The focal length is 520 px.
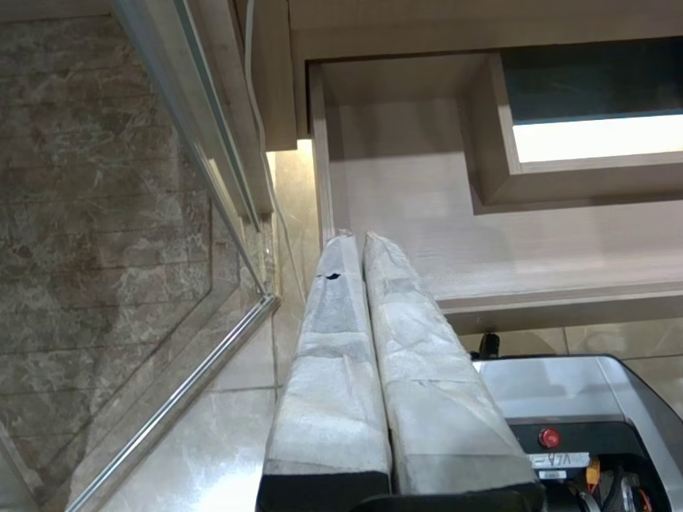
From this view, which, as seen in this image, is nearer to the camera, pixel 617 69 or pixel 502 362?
pixel 502 362

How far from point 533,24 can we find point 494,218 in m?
0.236

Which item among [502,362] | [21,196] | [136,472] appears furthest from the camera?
[21,196]

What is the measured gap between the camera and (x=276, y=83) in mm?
595

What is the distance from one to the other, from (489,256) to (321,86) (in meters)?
0.303

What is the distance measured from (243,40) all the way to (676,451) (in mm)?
675

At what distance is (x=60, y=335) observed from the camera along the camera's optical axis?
30.14 inches

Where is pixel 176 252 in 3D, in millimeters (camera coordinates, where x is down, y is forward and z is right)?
(-4, 833, -280)

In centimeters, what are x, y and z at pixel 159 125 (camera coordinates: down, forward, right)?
(-23.1, 89.3, -32.9)

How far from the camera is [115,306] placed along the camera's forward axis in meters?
0.789

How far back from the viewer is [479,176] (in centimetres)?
69.5

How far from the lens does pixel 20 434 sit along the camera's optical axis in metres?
0.725

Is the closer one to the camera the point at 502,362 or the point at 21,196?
the point at 502,362

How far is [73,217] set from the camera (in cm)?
82.7

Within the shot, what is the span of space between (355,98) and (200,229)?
34.2 cm

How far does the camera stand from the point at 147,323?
2.585ft

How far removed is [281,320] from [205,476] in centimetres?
26.5

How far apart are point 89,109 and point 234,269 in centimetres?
39.2

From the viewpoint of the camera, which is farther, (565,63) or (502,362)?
(565,63)

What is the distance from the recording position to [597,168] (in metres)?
0.606

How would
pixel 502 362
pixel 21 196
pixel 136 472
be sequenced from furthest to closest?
pixel 21 196
pixel 136 472
pixel 502 362

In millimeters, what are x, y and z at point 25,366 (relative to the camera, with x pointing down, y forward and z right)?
(172, 749, -493)

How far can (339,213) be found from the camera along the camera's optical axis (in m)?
0.677
